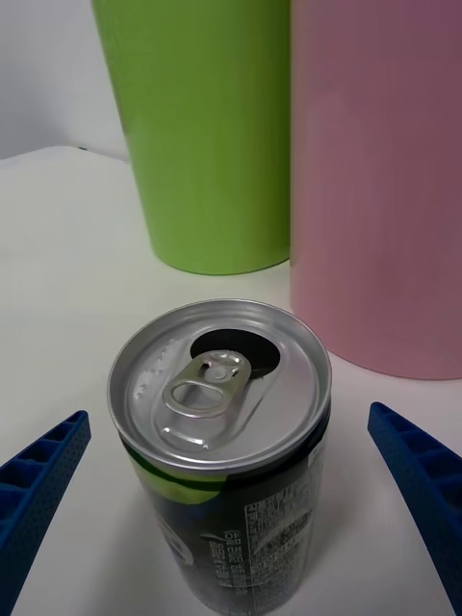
Question: Determine whether point 407,468 or point 386,145 is closer to the camera.
Answer: point 407,468

Question: Find a can and give the pixel.
Answer: 226,424

